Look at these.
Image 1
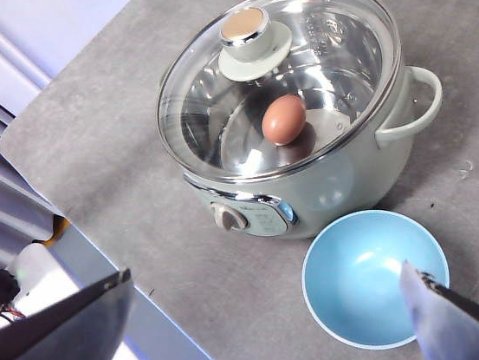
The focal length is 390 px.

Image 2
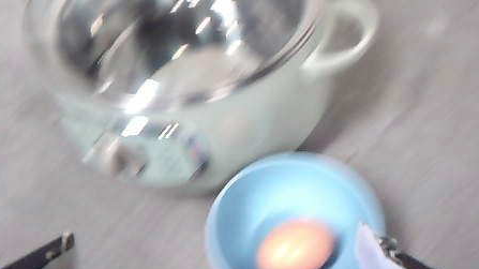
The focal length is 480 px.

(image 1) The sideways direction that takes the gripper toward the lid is right.
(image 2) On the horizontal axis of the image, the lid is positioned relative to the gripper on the left.
